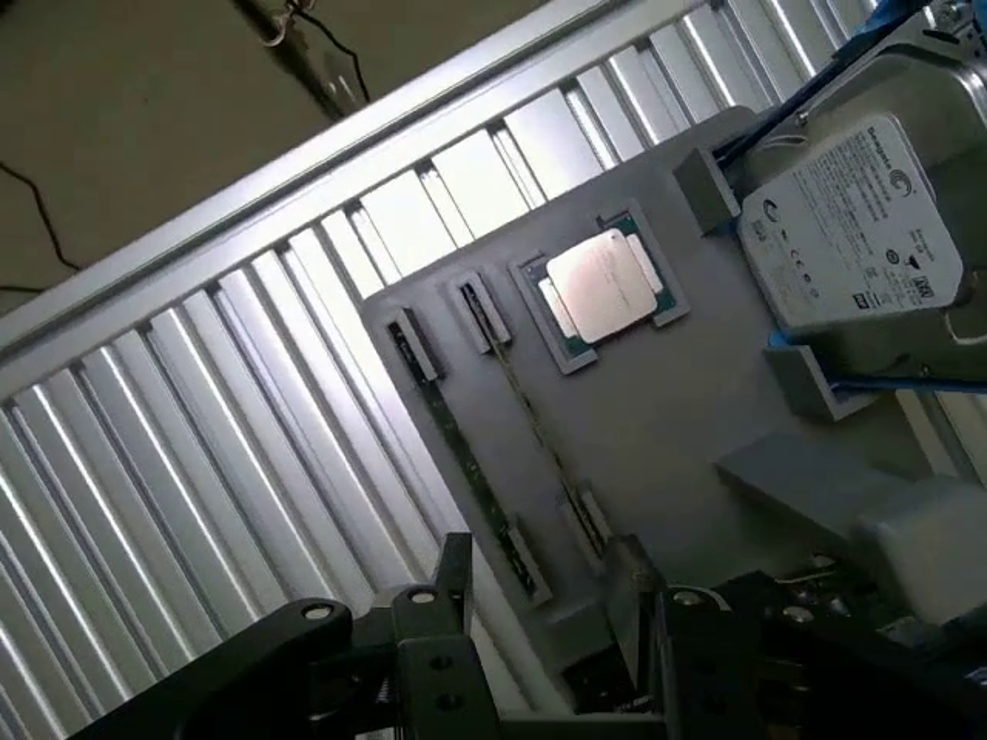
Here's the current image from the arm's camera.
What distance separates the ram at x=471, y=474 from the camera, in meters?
~0.281 meters
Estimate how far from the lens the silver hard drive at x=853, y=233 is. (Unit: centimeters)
~19.6 centimeters
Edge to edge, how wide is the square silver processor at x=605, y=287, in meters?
~0.048 meters
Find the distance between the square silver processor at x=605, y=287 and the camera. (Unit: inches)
~10.6 inches
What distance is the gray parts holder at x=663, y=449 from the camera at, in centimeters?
~28.4 centimeters
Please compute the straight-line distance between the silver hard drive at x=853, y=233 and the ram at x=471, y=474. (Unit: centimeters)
~17.9 centimeters
